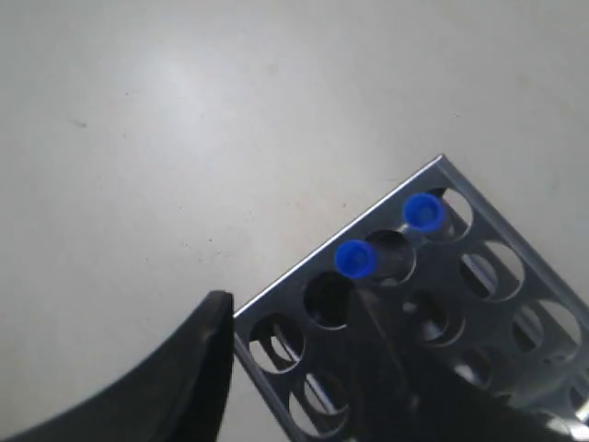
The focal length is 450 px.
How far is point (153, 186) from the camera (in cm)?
28.8
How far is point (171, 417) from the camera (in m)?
0.064
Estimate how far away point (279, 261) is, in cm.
26.2
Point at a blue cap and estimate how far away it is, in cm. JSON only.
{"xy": [354, 255], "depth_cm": 13.9}
